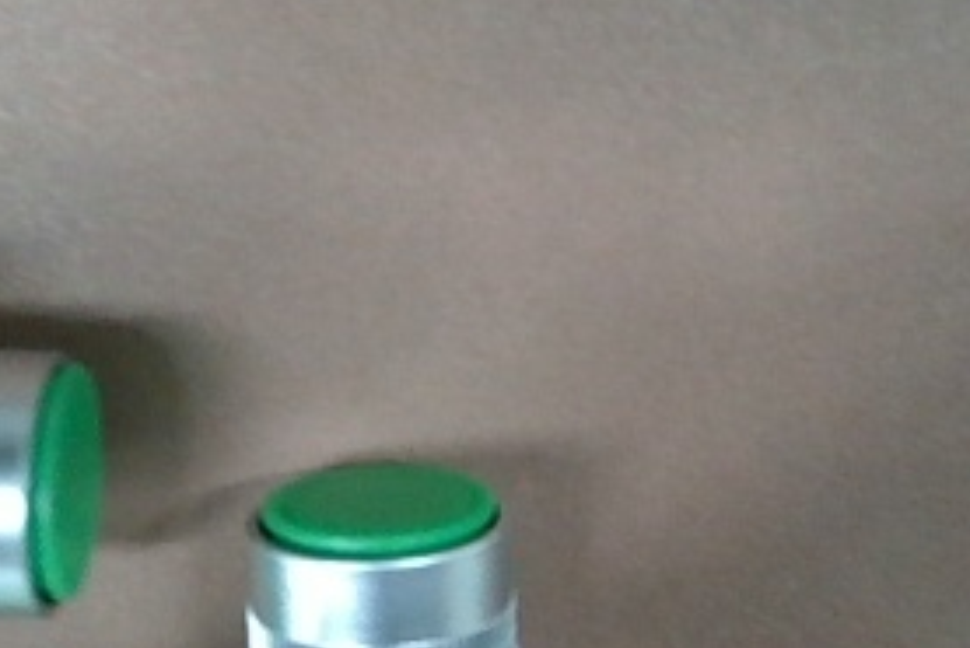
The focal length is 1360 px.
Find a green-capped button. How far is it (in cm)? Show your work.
Pixel: (365, 513)
Opposite edges: (264, 511), (499, 511)
Size in pixels = 499 − 264 = 235 px
True size ≈ 2.4 cm
Depth = focal length × true size ÷ size in pixels = 1360 × 2.4 ÷ 235 = 13.9 cm
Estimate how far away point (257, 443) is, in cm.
14.8
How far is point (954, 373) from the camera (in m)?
0.150
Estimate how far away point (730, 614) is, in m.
0.157
